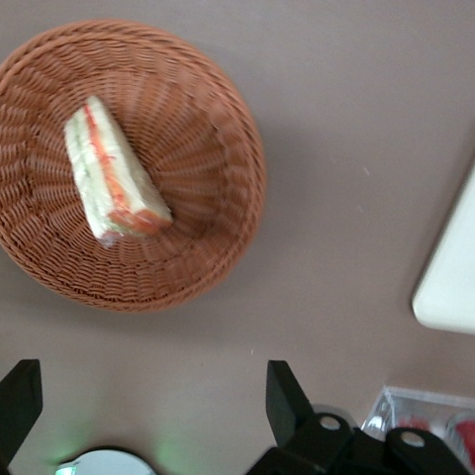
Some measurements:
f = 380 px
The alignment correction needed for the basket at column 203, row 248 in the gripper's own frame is 3.3cm to the right and 0.0cm up.
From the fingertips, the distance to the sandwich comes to 20.3cm.
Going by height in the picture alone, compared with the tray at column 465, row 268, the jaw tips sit lower.
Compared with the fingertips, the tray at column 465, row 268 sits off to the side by 33.9cm to the right.
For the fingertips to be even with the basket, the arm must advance 27.2cm.
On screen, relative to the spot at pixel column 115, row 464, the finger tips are higher.
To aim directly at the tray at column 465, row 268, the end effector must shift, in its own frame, down.
